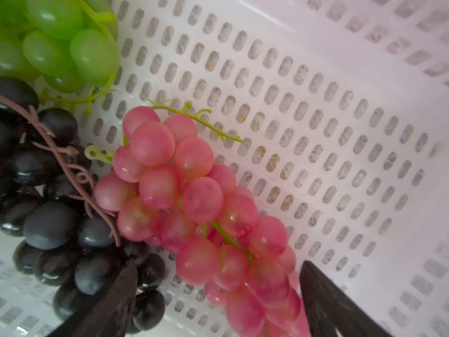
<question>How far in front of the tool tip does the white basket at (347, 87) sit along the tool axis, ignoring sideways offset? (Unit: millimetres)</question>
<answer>about 49mm</answer>
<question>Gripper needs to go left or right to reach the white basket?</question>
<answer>right</answer>
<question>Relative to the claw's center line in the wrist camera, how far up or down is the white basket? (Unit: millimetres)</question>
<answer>up by 77mm</answer>
